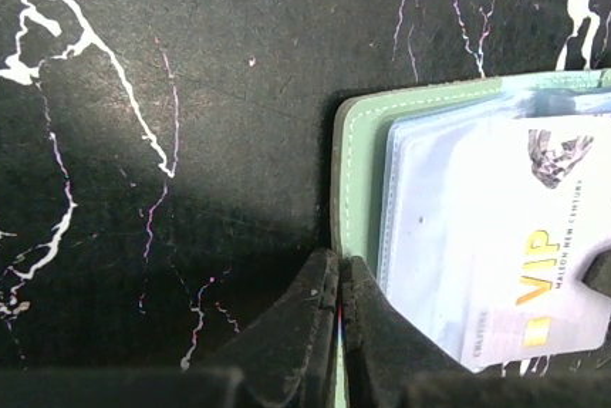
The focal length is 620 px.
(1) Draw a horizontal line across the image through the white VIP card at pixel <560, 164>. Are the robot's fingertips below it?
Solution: yes
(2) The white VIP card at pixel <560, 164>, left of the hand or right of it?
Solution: right
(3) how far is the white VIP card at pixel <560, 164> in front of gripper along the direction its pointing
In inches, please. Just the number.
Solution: 1.4
